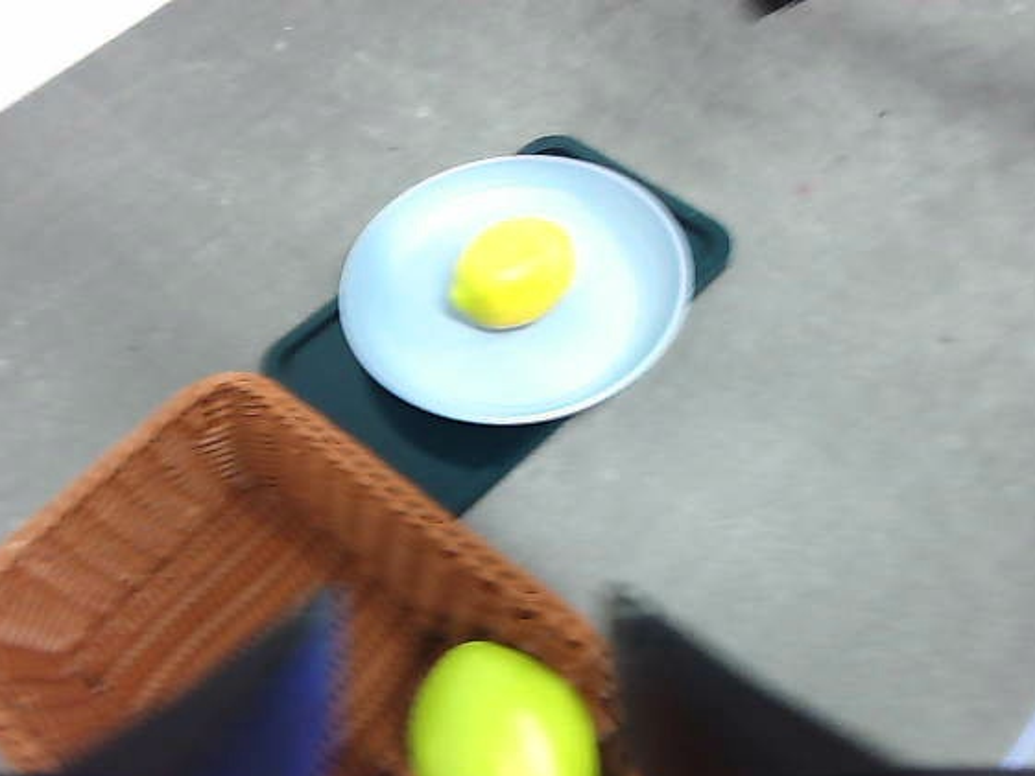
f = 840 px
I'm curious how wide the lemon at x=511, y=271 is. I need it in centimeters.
5.8 cm
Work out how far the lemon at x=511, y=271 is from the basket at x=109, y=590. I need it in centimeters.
27.0 cm
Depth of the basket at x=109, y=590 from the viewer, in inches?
17.0 in
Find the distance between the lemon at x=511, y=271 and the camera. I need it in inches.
18.2 in
